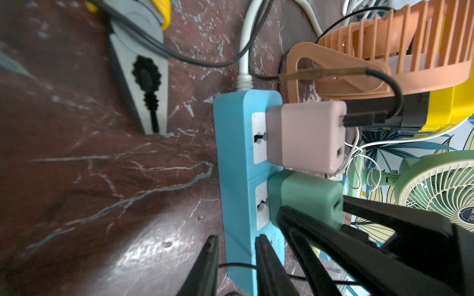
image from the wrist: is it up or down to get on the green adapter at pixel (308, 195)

Go up to aim at the green adapter at pixel (308, 195).

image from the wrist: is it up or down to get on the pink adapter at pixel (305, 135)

Go up to aim at the pink adapter at pixel (305, 135).

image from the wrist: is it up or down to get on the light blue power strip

Go up to aim at the light blue power strip.

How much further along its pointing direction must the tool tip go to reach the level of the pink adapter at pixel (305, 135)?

3 centimeters from the fingertips.

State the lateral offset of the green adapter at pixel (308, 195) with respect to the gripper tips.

5 centimeters right.

